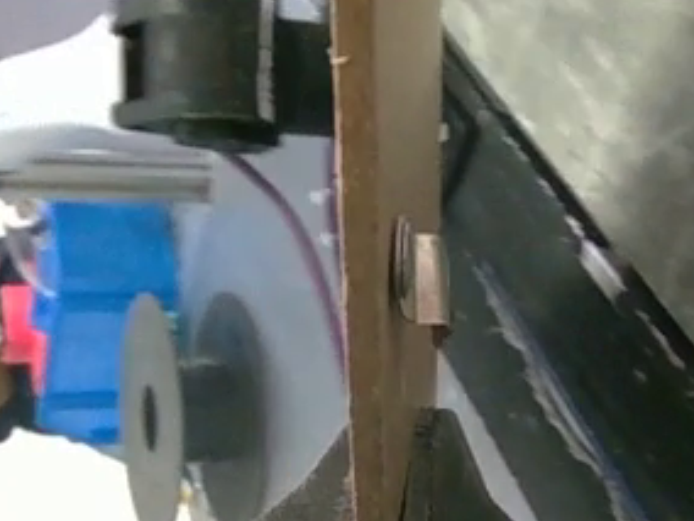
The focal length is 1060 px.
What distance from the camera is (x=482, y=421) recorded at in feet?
1.67

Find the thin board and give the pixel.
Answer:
(382, 3)

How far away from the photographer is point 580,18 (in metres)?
0.45

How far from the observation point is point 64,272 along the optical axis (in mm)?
1001

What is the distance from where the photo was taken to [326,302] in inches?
27.54

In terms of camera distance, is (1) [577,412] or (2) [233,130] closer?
(1) [577,412]

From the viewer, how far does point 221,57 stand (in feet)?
1.71

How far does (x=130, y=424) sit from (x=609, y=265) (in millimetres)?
595

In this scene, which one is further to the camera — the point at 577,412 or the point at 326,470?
the point at 577,412

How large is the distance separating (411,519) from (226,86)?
1.442 feet

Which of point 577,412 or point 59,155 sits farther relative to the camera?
point 59,155

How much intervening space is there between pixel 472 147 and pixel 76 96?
0.21 metres

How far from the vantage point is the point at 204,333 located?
952mm

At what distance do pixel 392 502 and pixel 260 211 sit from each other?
72.9cm

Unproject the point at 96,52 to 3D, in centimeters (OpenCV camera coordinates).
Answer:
(-12.6, -10.5, 55.7)

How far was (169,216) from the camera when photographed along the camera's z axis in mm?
1057

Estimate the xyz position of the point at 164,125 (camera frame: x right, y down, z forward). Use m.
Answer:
(-0.087, -0.065, 0.531)

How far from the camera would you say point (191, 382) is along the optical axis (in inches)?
34.37
